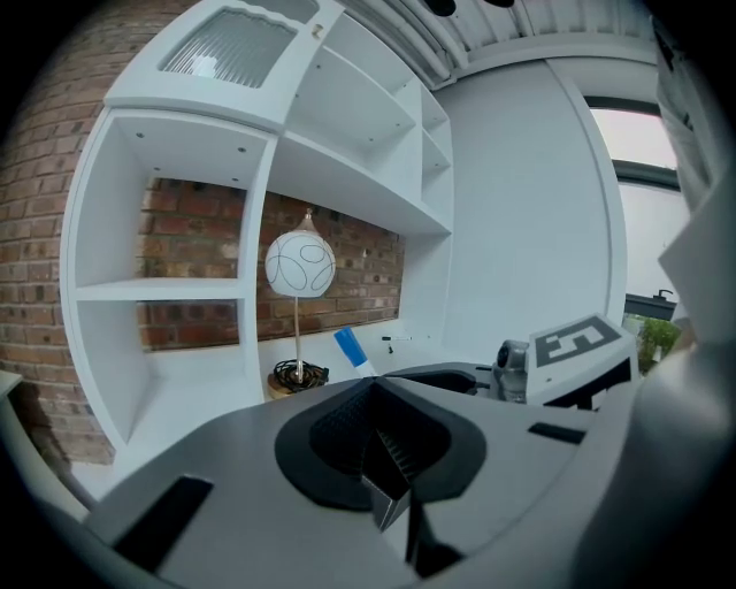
the surface at <322, 289> depth value ... 12 inches
closer: the surface at <458, 201> or the surface at <388, 135> ... The surface at <388, 135>
the surface at <359, 421> camera range ... 3 inches
viewer distance to the surface at <309, 175> ... 13 inches
the surface at <319, 377> vs the surface at <259, 213> nearer ... The surface at <259, 213>
